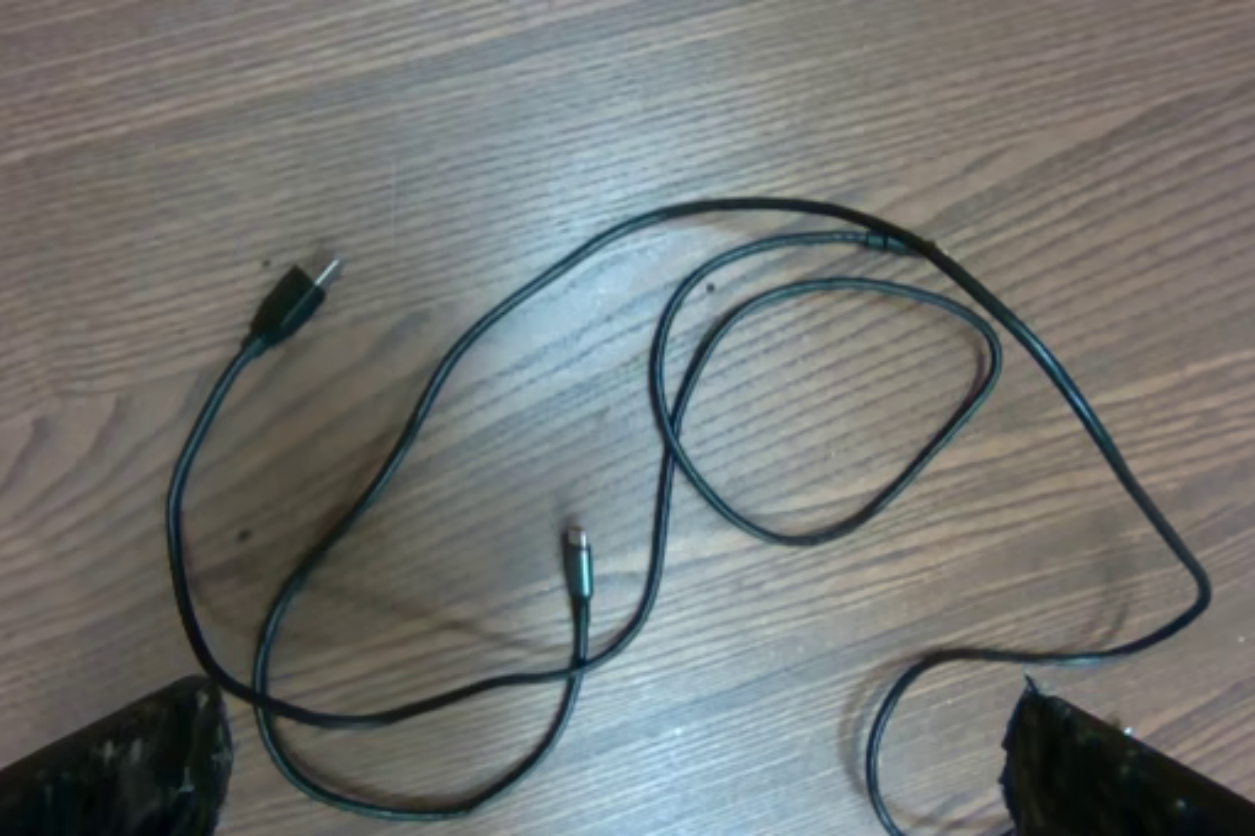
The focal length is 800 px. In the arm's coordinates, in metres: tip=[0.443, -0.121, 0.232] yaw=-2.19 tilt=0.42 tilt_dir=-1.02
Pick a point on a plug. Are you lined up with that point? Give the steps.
Plug: pixel (289, 301)
Going straight down, the gripper lands at: (529, 482)
Error right in the picture ≈ -0.089 m
Error up in the picture ≈ 0.070 m
Picture right, in the arm's axes = (cos(yaw), sin(yaw)) = (cos(-2.19), sin(-2.19)) = (-0.580, -0.814)
Picture up, in the arm's axes = (-sin(yaw), cos(yaw)) = (0.814, -0.580)
Move = error right × picture right + error up × picture up = -0.089 × (-0.580, -0.814) + 0.070 × (0.814, -0.580) = (0.109, 0.032) m
New position = tip + move = (0.443, -0.121) + (0.109, 0.032) = (0.552, -0.089) m
Length of the move = √(0.109² + 0.032²) = 0.114 m
Lined up (within 0.02 m)? 0.114 ≥ 0.02, so no
